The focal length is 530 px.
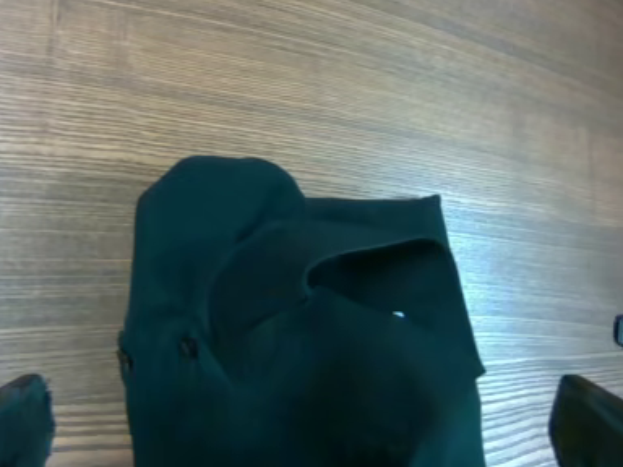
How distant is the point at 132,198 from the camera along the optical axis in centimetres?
29.5

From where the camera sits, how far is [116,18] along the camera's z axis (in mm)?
303

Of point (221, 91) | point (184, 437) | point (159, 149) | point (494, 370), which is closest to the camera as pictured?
point (184, 437)

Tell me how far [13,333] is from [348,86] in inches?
10.36

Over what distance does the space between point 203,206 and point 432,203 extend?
18.2 centimetres

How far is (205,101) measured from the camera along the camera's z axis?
32.4 cm

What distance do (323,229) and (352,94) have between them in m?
0.108

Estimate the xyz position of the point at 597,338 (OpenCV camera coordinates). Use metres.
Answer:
(0.261, 0.095, 0.482)

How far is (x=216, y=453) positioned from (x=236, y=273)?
0.098 metres

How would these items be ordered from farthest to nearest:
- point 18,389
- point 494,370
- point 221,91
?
point 494,370 > point 221,91 > point 18,389

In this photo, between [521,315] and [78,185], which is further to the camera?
[521,315]

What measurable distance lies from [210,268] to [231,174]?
5.7 cm

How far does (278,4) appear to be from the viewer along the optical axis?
359mm

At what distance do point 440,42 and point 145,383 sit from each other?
0.344 meters

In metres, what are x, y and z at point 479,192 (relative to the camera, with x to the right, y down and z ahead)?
(0.138, -0.034, 0.432)

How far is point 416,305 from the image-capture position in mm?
360

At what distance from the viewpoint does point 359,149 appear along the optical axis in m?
0.377

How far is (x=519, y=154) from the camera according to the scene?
18.25 inches

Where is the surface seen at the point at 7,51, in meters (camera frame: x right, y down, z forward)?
(-0.161, -0.097, 0.272)

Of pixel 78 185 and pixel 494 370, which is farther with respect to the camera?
pixel 494 370

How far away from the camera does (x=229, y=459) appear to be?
0.289 m

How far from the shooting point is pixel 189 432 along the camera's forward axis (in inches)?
11.09

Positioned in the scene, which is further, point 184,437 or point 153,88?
point 153,88
